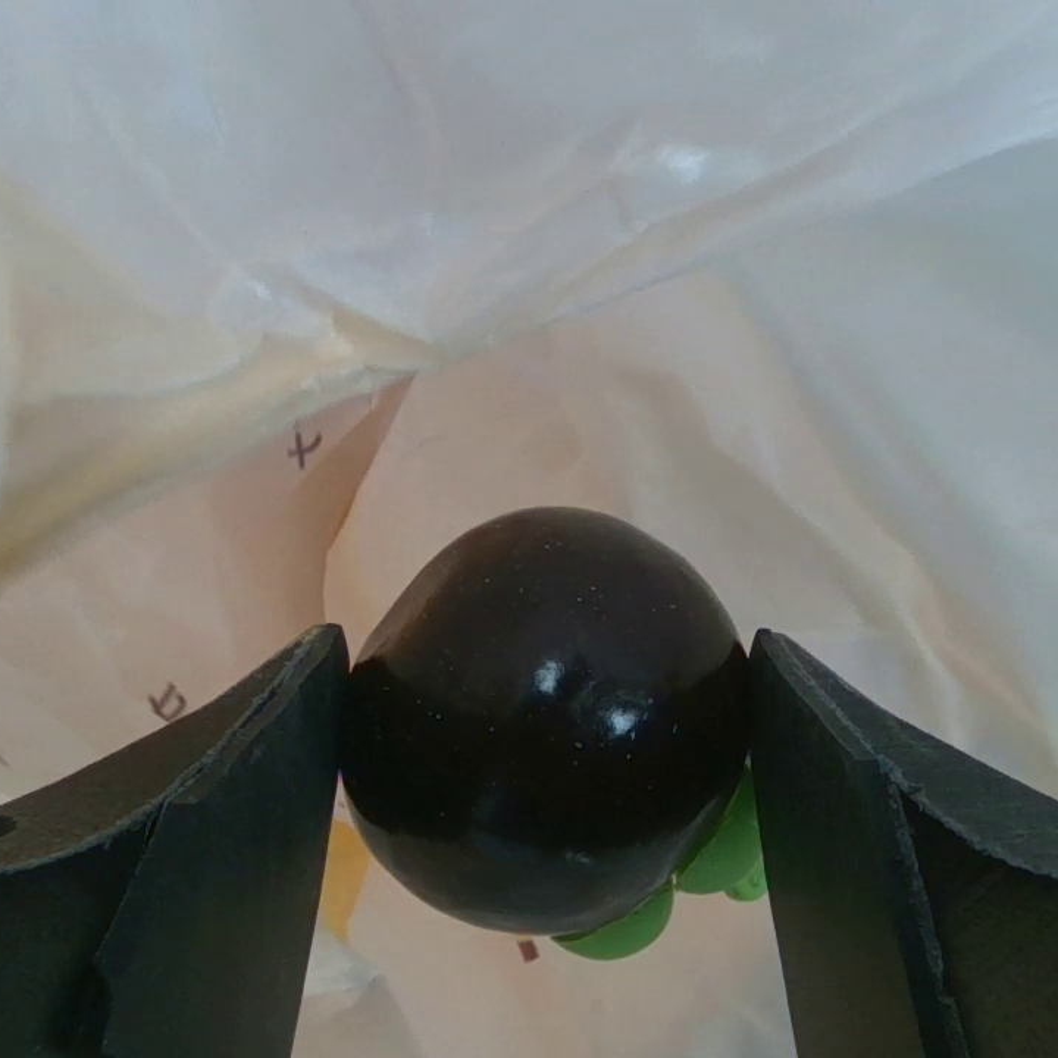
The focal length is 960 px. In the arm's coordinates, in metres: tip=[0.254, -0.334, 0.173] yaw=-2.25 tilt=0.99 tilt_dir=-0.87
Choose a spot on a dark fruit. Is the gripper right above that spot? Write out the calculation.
Dark fruit: at (544, 716)
Going straight down, the gripper lands at: (550, 659)
Offset right in the picture ≈ -0.007 m
Offset up in the picture ≈ -0.007 m
Picture right, in the arm's axes = (cos(yaw), sin(yaw)) = (cos(-2.25), sin(-2.25)) = (-0.628, -0.778)
Picture up, in the arm's axes = (-sin(yaw), cos(yaw)) = (0.778, -0.628)
Move = offset right × picture right + offset up × picture up = -0.007 × (-0.628, -0.778) + (-0.007) × (0.778, -0.628) = (-0.001, 0.010) m
Goal = tip + move = (0.254, -0.334) + (-0.001, 0.010) = (0.253, -0.324) m
Distance to move = √((-0.001)² + 0.010²) = 0.010 m
Lined up (within 0.02 m)? 0.010 < 0.02, so yes
